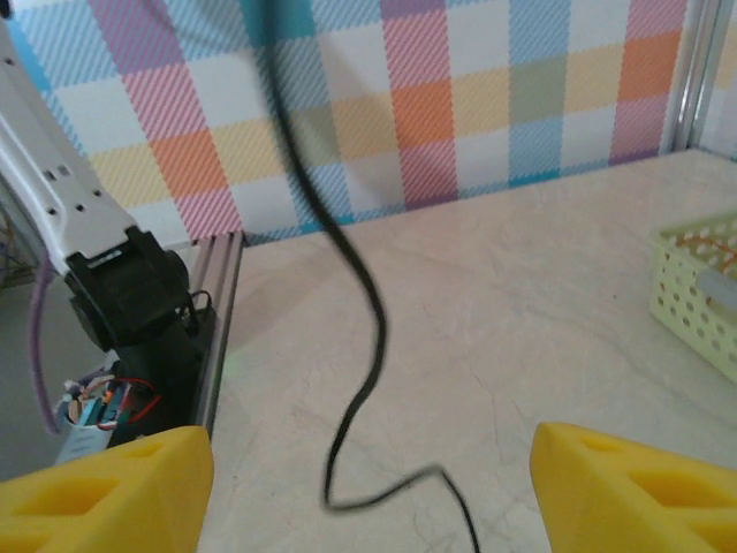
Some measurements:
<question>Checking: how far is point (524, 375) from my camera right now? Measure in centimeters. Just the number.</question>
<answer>37.5</answer>
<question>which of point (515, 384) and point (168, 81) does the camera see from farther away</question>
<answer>point (168, 81)</answer>
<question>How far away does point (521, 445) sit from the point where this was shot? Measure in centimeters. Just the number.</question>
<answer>32.3</answer>
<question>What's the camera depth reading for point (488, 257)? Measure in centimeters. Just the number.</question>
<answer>53.2</answer>
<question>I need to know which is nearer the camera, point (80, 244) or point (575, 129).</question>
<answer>point (80, 244)</answer>
